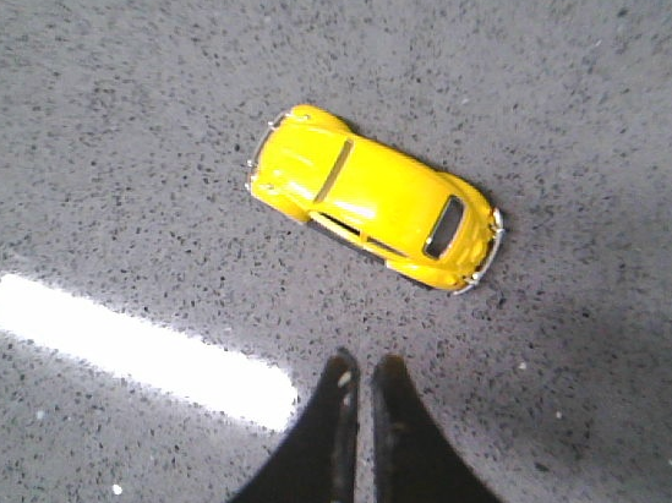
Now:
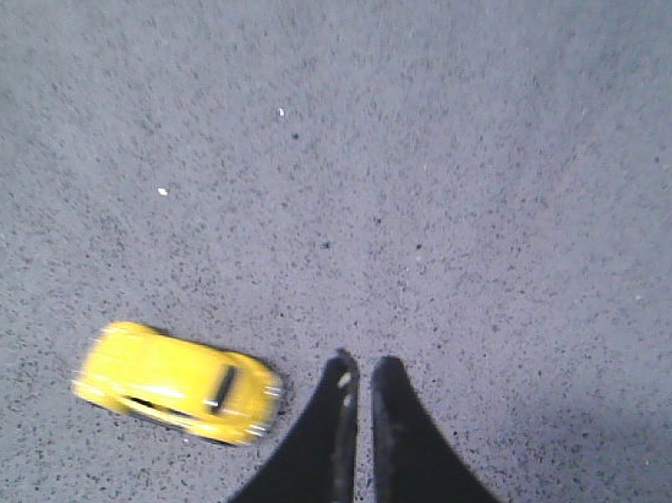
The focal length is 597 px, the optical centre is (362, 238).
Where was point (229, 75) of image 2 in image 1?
out of view
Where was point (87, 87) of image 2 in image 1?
out of view
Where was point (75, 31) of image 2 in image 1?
out of view
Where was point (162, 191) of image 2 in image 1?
out of view
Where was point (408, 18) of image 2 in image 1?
out of view
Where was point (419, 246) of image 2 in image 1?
[623, 8]
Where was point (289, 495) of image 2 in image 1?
on the gripper
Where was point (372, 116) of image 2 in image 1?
out of view
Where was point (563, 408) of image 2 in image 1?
out of view
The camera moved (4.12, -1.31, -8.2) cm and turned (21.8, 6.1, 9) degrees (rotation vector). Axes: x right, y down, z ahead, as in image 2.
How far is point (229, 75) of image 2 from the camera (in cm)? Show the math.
Match in image 1: out of view, so can't triangulate
Depth: about 46.0 cm
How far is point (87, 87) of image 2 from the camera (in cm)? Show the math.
Match in image 1: out of view, so can't triangulate
Depth: about 45.5 cm
